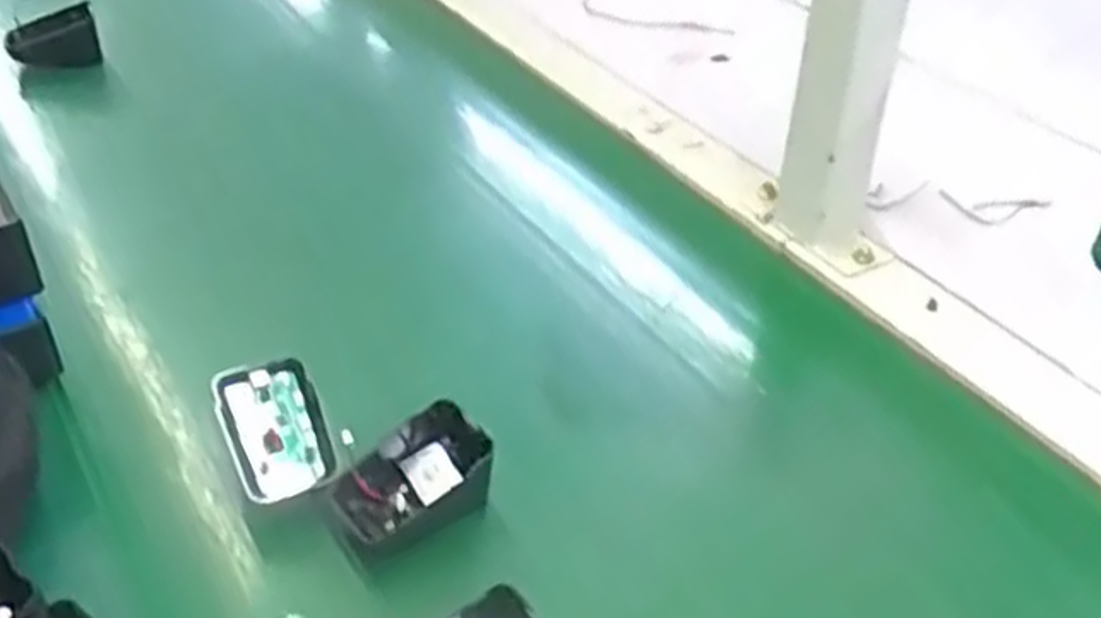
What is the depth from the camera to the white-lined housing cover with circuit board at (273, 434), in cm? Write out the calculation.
Opposite edges: (239, 368), (287, 505)
Physical span parallel to the image plane: about 6.7 cm
Span in pixels = sqrt((287 - 239)^2 + (505 - 368)^2) = 145 px
Focal length: about 1120 px
Depth = focal length * physical span / span in pixels = 1120 * 6.7 / 145 = 51.8 cm
